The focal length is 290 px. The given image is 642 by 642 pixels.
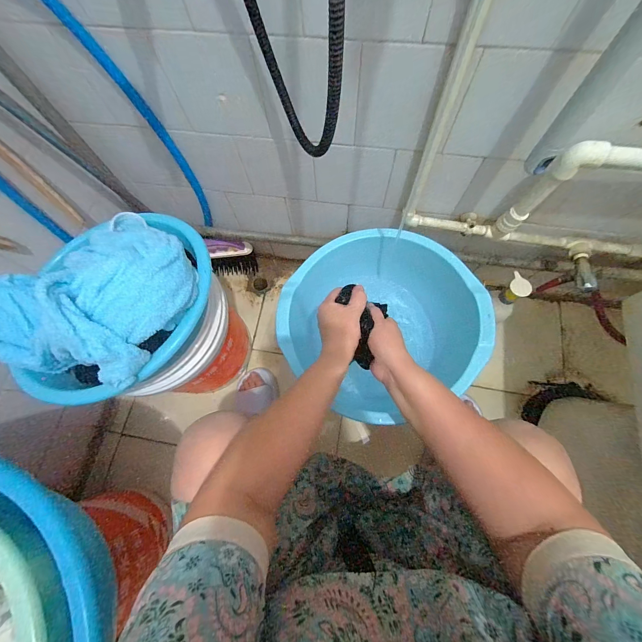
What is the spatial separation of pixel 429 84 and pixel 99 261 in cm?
51.0

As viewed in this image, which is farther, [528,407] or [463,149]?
[528,407]

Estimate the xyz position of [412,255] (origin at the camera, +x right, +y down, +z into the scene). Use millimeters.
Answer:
(179, -128, 561)

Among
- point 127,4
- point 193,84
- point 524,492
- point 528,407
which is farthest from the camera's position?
point 528,407

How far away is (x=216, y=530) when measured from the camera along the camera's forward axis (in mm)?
241

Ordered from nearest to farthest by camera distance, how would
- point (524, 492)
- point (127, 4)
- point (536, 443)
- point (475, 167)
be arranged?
point (524, 492) → point (536, 443) → point (127, 4) → point (475, 167)

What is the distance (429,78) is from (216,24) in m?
0.29

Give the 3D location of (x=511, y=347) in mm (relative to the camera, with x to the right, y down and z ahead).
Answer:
(557, 77, 835)

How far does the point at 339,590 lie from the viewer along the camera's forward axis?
27.0cm

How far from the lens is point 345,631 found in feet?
0.74

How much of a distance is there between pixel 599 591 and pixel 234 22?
0.68 m

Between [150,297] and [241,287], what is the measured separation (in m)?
0.58

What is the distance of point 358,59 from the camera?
38.5 cm

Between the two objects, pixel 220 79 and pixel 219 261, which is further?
pixel 219 261

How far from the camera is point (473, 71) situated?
375 millimetres

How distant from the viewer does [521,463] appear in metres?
0.28

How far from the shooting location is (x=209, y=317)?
1.732ft

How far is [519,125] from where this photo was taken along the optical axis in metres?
0.44

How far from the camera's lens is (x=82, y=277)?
35.8 cm

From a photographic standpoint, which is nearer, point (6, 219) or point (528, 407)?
point (6, 219)

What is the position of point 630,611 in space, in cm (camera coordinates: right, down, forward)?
(20.8, 19.6, 19.2)

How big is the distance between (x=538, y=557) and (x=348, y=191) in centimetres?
62.5

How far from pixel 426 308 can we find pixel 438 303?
0.03m
